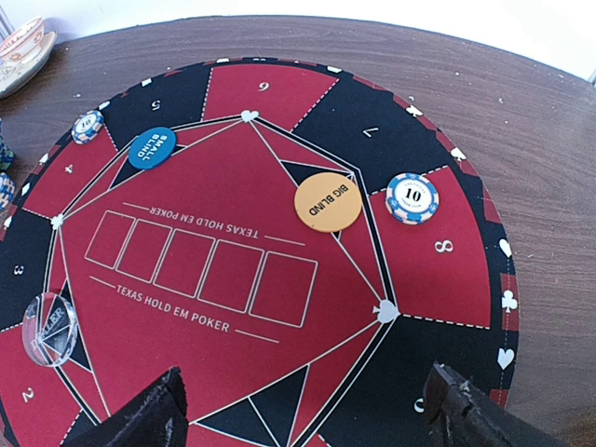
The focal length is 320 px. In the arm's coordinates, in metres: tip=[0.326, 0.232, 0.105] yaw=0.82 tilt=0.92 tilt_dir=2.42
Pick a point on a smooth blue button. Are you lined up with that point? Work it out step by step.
Smooth blue button: at (154, 146)
Going straight down, the gripper lands at: (315, 385)
Gap right in the picture ~ -0.139 m
Gap up in the picture ~ 0.190 m
Picture right, in the arm's axes = (cos(yaw), sin(yaw)) = (cos(0.82), sin(0.82)) = (0.682, 0.731)
Picture up, in the arm's axes = (-sin(yaw), cos(yaw)) = (-0.731, 0.682)
Move = gap right * picture right + gap up * picture up = -0.139 * (0.682, 0.731) + 0.190 * (-0.731, 0.682) = (-0.234, 0.028) m
New position = tip + move = (0.326, 0.232) + (-0.234, 0.028) = (0.092, 0.260) m
Length of the move = sqrt((-0.234)**2 + 0.028**2) = 0.236 m
Lined up (within 0.02 m)? 0.236 >= 0.02, so no
